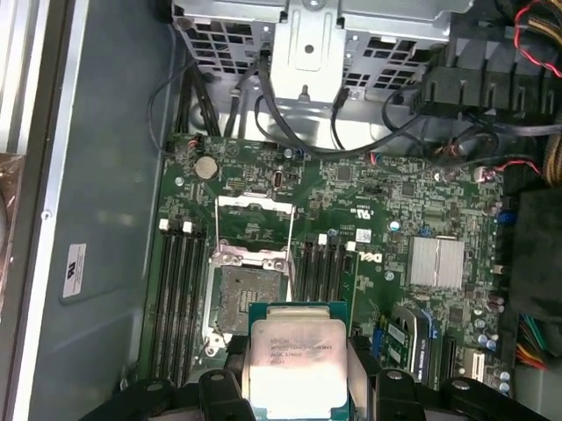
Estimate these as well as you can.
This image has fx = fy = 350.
The distance between the lens and the cpu at (x=297, y=360) is 15 centimetres.
From the viewpoint, the point at (x=171, y=106) is farther than the point at (x=529, y=15) by approximately 10 centimetres.
The point at (x=90, y=361) lies at roughly 23 centimetres from the camera.
The distance between the camera and the point at (x=230, y=41) comes out to 27 centimetres.
Along the camera's viewing axis, the point at (x=217, y=398) is 10 centimetres out.
From the lens, the point at (x=200, y=60) is about 30 centimetres away.
The picture puts the point at (x=522, y=307) at a depth of 26 centimetres.
The straight-line distance between the cpu at (x=297, y=360) and the point at (x=171, y=106) is 26 centimetres.
